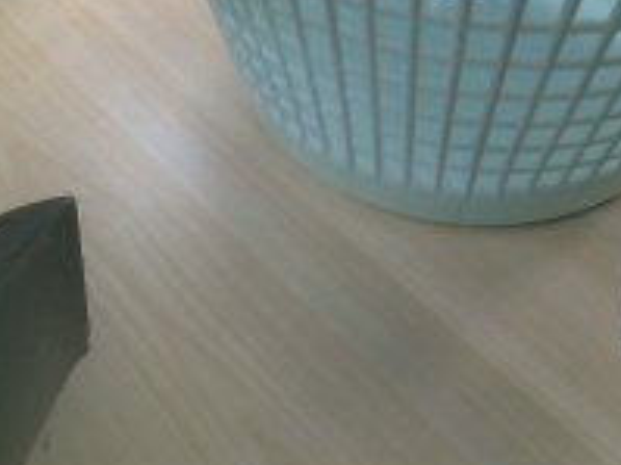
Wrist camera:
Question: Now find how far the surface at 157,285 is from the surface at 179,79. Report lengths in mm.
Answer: 97

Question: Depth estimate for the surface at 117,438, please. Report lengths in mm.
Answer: 208

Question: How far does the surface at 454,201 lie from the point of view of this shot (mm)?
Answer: 216

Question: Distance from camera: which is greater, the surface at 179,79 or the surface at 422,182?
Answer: surface at 179,79

